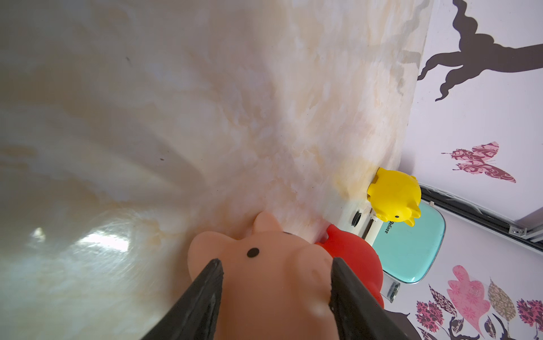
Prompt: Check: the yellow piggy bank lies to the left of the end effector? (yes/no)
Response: no

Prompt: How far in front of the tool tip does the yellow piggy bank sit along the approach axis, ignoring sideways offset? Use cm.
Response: 29.8 centimetres

